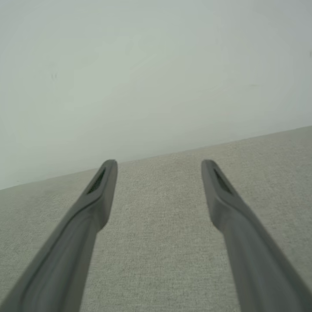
Give the depth of the point at (196, 240) relative to the camera. Use m.
Answer: ~0.254 m
Which one is less deep in the scene, the point at (191, 257) or the point at (88, 132)?
Answer: The point at (191, 257)
Need depth of the point at (94, 22) from the camera. Use m.
Answer: ~0.552 m
